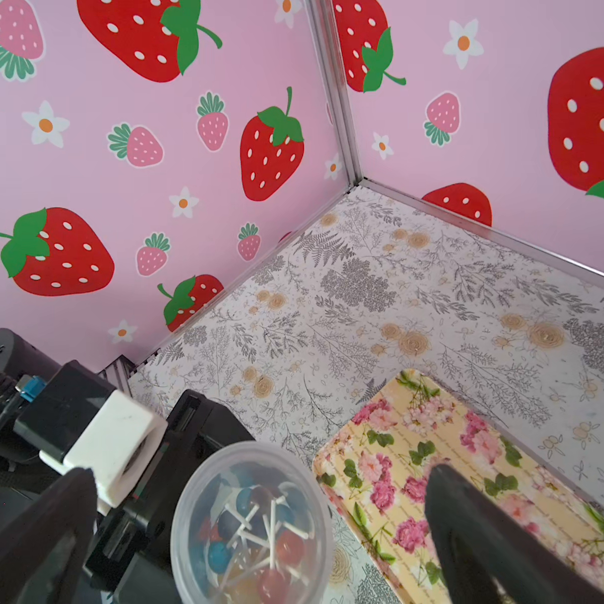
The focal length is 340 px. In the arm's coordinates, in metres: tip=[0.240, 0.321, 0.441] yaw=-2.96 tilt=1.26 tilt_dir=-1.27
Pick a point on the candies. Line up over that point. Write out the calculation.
Candies: pixel (256, 527)
Where the gripper would land: below the picture
Gap right in the picture ≈ -0.034 m
Gap up in the picture ≈ 0.011 m
Picture right, in the arm's axes = (cos(yaw), sin(yaw)) = (cos(-2.96), sin(-2.96)) = (-0.984, -0.181)
Picture up, in the arm's axes = (-sin(yaw), cos(yaw)) = (0.181, -0.984)
Move = gap right * picture right + gap up * picture up = -0.034 * (-0.984, -0.181) + 0.011 * (0.181, -0.984) = (0.035, -0.005) m
Target = tip + move = (0.240, 0.321) + (0.035, -0.005) = (0.275, 0.316) m
Length of the move = sqrt(0.035^2 + (-0.005)^2) = 0.035 m
Lined up already (within 0.02 m)? 0.035 >= 0.02, so no
